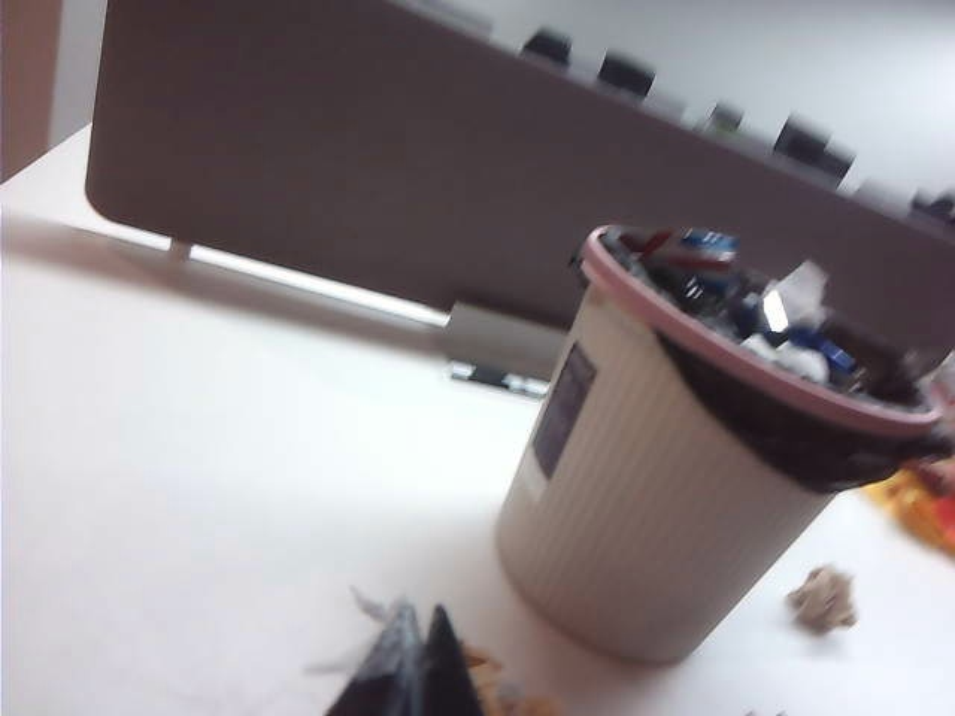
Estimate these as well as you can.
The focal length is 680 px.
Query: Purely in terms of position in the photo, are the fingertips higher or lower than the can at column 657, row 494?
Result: lower
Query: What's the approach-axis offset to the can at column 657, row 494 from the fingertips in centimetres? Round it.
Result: 27 cm
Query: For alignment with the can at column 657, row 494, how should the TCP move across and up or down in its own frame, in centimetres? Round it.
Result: 11 cm to the right / 20 cm down
